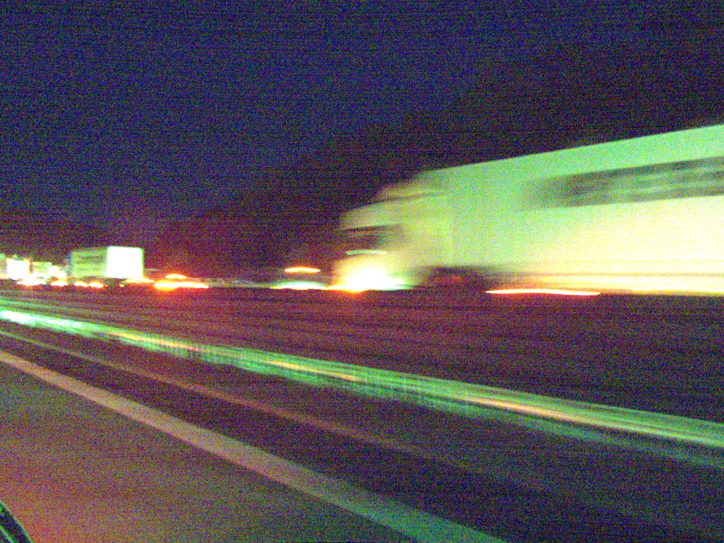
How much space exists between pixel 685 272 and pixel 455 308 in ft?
23.8

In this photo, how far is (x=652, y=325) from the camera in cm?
313

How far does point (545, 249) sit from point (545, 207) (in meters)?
0.94

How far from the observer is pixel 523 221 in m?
10.9

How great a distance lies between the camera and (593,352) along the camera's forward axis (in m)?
3.36

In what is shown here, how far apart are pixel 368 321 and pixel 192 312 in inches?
125

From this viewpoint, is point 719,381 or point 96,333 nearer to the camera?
point 719,381

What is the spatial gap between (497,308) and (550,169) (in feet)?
25.1

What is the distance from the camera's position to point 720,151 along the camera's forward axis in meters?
8.67

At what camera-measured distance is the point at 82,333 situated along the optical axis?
33.7 feet

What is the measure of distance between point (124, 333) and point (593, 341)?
1045cm

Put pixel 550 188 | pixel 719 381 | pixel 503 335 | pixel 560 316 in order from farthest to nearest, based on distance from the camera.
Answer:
pixel 550 188 → pixel 503 335 → pixel 560 316 → pixel 719 381

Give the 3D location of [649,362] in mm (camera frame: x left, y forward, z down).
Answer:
(-1943, 3164, 601)

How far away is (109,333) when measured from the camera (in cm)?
1057

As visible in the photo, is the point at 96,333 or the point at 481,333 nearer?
the point at 481,333

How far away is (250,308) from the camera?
5.73m

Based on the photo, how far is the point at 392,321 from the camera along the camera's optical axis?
14.6 feet

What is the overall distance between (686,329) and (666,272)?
24.0ft

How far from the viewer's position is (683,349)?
304 centimetres

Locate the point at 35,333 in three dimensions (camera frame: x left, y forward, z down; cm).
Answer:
(810, 1083, 150)

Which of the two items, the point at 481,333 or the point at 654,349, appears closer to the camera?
the point at 654,349

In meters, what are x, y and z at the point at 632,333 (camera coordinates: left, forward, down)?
(-1.87, 3.23, 0.42)

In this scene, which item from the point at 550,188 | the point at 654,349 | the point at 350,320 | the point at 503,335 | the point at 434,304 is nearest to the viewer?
the point at 654,349
